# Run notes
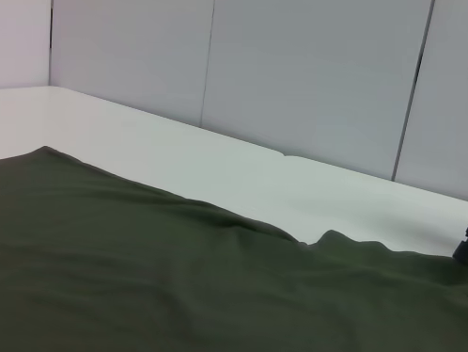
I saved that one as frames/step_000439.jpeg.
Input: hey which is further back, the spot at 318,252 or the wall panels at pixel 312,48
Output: The wall panels at pixel 312,48
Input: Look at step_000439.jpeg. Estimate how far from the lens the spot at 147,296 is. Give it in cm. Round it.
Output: 49 cm
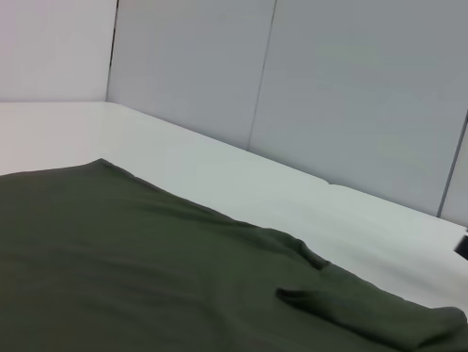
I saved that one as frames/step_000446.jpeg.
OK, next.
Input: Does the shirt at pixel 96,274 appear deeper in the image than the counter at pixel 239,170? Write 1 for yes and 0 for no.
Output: 0
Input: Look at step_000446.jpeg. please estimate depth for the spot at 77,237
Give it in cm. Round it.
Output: 60 cm
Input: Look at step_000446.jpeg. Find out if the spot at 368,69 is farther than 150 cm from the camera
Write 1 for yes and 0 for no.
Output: 0
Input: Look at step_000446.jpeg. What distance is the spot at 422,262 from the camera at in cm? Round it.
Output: 71 cm
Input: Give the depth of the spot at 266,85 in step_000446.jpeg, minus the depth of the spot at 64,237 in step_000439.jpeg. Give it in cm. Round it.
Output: 50 cm
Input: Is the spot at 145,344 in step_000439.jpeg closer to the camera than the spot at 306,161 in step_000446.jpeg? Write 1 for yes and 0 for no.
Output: 1
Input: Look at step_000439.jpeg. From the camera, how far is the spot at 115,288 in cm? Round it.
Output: 49 cm
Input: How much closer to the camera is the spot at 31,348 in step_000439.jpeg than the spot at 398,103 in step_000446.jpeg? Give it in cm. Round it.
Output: 52 cm
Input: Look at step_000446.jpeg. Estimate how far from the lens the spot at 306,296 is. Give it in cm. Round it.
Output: 55 cm
